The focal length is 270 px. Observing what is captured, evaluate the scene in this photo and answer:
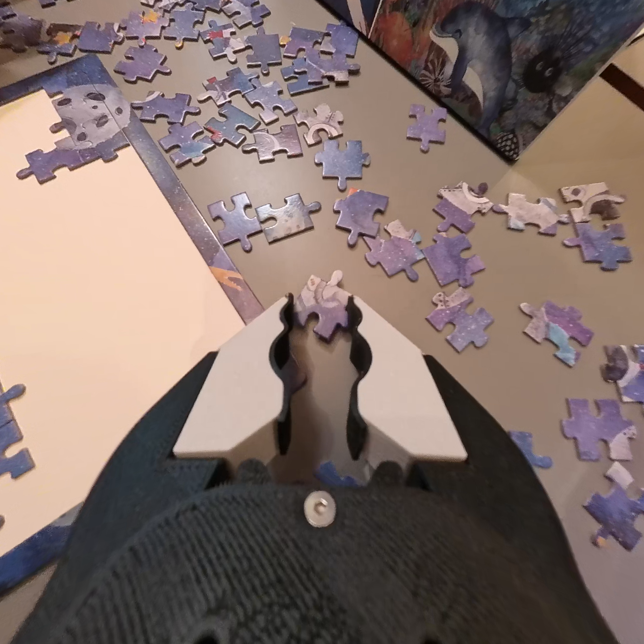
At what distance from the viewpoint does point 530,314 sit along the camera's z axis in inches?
6.36

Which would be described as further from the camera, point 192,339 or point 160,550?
point 192,339

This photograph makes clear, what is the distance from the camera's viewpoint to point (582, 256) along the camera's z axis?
172 millimetres

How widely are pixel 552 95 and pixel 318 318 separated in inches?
7.44

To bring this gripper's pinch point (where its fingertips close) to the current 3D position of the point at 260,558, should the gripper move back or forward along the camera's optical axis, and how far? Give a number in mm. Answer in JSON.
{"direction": "back", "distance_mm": 109}

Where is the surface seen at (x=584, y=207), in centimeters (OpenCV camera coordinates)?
(17.5, -7.6, 18.0)

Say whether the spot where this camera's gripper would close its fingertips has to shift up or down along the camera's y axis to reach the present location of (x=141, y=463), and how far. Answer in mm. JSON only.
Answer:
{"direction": "down", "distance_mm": 46}

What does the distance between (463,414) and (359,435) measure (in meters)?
0.03

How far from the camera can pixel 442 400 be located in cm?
7.6

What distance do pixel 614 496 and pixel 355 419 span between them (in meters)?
0.17

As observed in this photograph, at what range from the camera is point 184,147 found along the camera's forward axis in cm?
18.8

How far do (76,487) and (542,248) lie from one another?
29.7cm

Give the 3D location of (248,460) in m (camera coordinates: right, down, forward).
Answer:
(-0.016, 0.031, 0.060)

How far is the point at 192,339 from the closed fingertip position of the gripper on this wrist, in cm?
7.8

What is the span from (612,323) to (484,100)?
0.16 meters

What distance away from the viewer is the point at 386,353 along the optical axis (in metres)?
0.09

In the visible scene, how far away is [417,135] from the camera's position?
194mm

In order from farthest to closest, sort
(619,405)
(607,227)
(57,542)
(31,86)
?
(31,86)
(607,227)
(619,405)
(57,542)

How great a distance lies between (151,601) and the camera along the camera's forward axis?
4.0cm

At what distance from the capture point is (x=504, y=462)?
62 millimetres

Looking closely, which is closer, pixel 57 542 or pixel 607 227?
pixel 57 542

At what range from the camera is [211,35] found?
215 millimetres

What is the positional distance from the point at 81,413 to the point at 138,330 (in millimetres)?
50

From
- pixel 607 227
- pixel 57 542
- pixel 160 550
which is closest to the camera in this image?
pixel 160 550

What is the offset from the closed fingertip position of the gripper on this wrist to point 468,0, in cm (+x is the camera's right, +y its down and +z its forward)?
(8.9, -18.2, 1.2)

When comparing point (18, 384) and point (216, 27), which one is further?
point (216, 27)

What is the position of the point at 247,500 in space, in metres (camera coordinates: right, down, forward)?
(-0.014, 0.034, 0.051)
